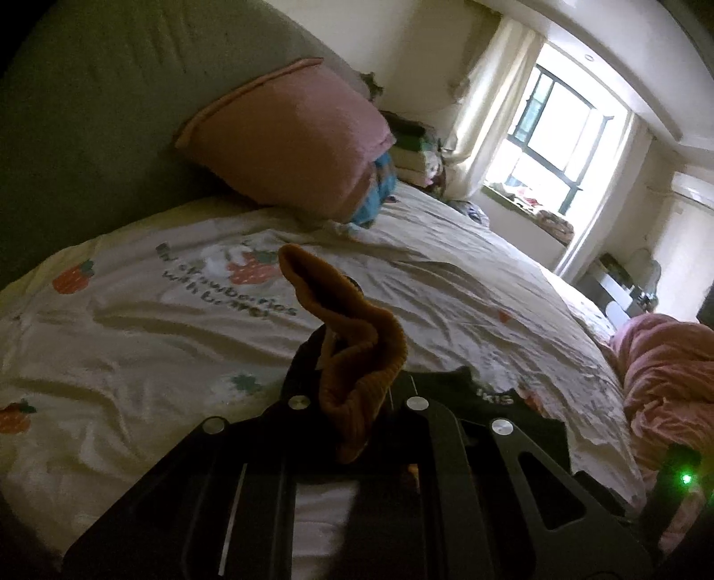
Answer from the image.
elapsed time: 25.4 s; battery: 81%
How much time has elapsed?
25.4 seconds

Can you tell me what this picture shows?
A dark gripper holds a bunched-up orange-brown cloth over a bed with a strawberry-print sheet, with a pink pillow and a bright window beyond.

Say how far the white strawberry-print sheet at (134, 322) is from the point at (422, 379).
39.4 cm

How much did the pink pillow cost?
I can't tell its price from a photo.

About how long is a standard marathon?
A marathon is about 42.2 kilometers long.

